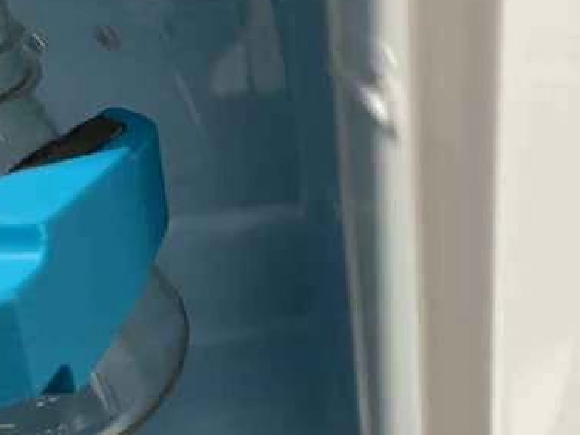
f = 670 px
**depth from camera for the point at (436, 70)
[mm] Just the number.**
119

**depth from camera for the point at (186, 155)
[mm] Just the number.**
326

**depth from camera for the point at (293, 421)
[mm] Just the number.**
293

